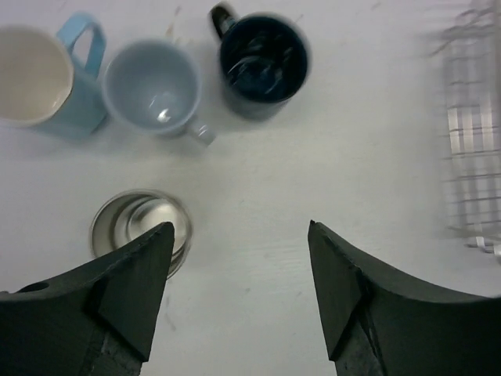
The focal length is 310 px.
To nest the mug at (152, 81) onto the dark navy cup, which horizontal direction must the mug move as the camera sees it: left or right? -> right
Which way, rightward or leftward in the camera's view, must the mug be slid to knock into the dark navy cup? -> rightward
